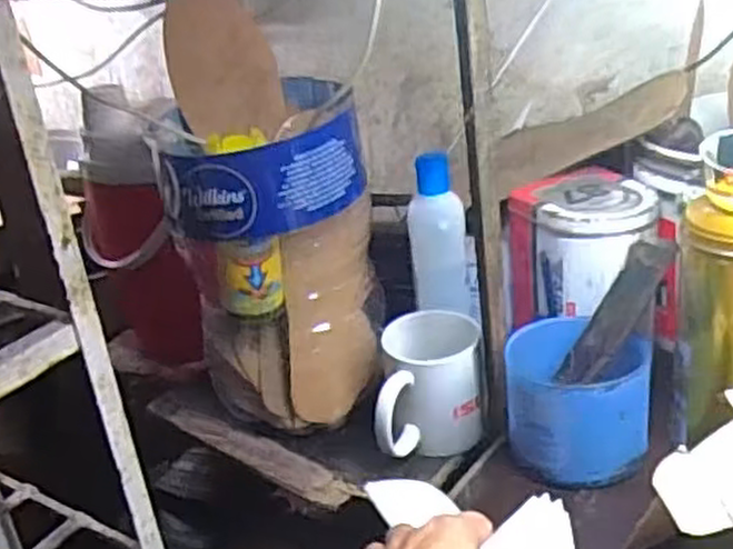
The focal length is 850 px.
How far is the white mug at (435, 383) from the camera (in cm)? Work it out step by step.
Endpoints: (428, 310), (429, 457)
True size ≈ 12.2 cm
Size in the image = √((429 − 428)² + (457 − 310)²) = 147 px
Depth = focal length × true size / size in the image = 850 × 12.2 / 147 = 70.5 cm
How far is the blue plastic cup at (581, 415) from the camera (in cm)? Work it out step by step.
Endpoints: (578, 316), (578, 488)
True size ≈ 12.6 cm
Size in the image = 488 − 316 = 172 px
Depth = focal length × true size / size in the image = 850 × 12.6 / 172 = 62.3 cm
